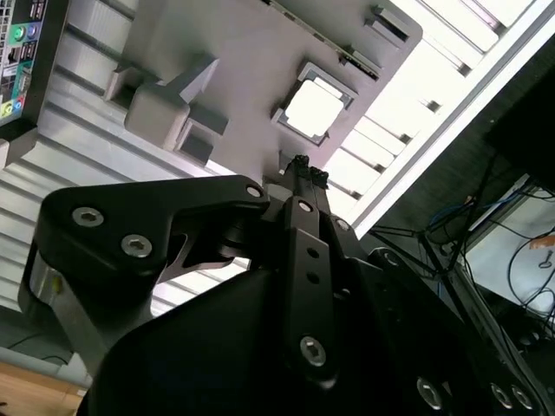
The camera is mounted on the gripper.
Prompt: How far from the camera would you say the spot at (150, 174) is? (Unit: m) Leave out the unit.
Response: 0.379

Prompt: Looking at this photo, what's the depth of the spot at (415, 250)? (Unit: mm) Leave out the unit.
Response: 1397

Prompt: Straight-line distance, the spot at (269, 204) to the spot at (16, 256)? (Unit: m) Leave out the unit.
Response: 0.474

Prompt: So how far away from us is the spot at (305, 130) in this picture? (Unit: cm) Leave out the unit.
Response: 32.6

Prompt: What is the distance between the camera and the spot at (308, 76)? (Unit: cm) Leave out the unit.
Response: 30.2

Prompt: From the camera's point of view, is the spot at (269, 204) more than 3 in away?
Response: yes

